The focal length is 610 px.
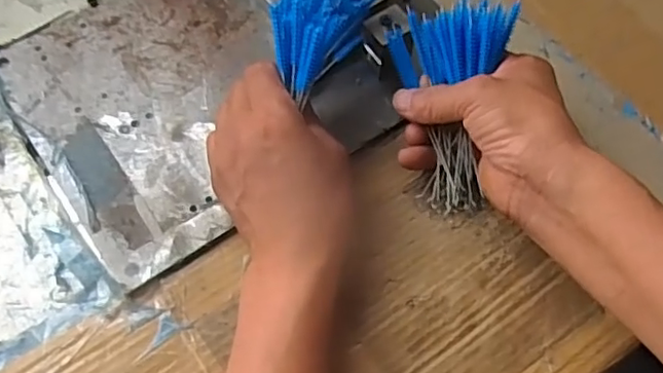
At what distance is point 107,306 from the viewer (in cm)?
38.7

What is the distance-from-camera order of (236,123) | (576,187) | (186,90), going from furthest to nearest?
(186,90) → (236,123) → (576,187)

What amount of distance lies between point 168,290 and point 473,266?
0.657 ft

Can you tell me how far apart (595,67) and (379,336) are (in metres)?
0.276

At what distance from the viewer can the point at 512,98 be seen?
34.7 cm

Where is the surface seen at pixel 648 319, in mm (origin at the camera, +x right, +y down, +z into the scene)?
(166, 70, 313)

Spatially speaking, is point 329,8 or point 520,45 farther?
point 520,45

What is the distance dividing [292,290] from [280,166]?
7.1 centimetres

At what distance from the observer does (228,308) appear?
39.0 centimetres

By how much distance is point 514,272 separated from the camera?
0.401 m

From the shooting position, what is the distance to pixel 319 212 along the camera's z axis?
34.8cm

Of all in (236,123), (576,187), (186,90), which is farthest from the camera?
(186,90)

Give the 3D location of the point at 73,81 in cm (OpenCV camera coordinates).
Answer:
(-19.1, -7.7, 46.0)

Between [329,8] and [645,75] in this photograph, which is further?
[645,75]

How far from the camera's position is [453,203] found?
1.345 ft

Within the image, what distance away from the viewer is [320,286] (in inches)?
13.44

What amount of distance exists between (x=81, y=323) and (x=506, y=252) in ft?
0.917

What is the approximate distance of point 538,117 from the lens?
337mm

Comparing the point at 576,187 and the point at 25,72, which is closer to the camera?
the point at 576,187

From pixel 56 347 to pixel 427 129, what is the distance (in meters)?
0.272

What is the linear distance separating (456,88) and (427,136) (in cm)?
4.9

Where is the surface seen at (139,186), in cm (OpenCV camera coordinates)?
(-13.1, 0.1, 41.9)

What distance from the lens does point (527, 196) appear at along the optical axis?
0.347 metres
